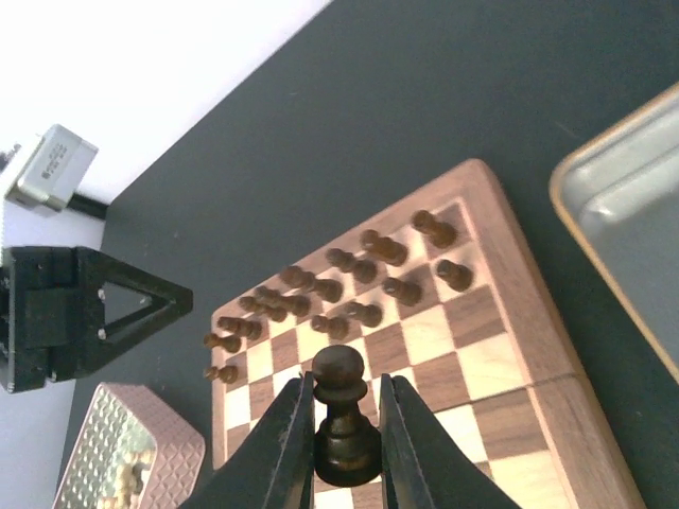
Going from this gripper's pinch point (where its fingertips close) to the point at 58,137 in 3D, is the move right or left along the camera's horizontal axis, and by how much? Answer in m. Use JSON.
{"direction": "left", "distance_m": 0.146}

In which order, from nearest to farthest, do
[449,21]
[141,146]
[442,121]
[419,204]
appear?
1. [419,204]
2. [442,121]
3. [449,21]
4. [141,146]

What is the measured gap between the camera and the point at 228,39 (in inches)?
22.27

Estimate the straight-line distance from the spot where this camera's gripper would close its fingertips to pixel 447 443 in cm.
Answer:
3.6

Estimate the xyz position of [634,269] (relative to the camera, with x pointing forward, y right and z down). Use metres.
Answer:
(0.212, 0.155, 0.007)

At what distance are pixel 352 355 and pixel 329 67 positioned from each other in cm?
42.8

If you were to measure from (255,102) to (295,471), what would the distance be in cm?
53.9

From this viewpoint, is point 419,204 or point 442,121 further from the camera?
point 442,121

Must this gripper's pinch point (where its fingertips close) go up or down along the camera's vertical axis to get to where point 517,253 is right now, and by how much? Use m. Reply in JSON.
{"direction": "up", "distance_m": 0.034}

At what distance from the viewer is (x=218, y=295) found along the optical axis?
461 mm

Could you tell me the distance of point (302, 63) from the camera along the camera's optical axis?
1.616 ft

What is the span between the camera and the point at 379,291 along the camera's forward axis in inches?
11.26

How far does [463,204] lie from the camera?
0.864ft

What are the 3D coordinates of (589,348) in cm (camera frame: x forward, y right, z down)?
(21.6, 13.3, 4.9)

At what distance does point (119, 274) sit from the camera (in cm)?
22.8

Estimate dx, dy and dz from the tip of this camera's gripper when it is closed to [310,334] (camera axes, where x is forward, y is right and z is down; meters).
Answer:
(0.221, -0.022, 0.027)

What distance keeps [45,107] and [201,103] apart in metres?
0.240

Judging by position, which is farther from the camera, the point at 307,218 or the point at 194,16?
the point at 194,16

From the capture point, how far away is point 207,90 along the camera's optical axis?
0.638 metres

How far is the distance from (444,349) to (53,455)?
2.352 ft

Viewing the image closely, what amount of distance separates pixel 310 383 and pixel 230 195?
450mm

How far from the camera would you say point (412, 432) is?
6.6 cm

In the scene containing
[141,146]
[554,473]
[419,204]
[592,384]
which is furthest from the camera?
[141,146]

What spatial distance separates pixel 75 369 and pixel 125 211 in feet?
1.984

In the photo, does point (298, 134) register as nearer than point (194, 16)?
Yes

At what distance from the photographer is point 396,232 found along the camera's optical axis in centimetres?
29.2

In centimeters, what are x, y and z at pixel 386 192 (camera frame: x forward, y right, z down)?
(34.2, 4.2, -5.2)
